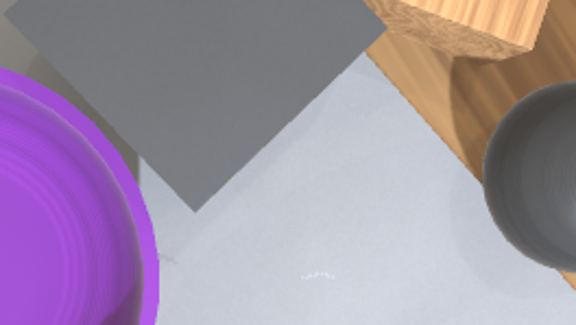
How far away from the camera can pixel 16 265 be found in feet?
0.705

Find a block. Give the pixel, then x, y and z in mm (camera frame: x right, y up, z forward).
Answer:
(197, 20), at (-16, 24, 176)

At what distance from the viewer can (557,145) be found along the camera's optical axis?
19.3cm

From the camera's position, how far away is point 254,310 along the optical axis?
0.733 feet

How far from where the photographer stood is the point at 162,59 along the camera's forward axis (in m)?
0.175
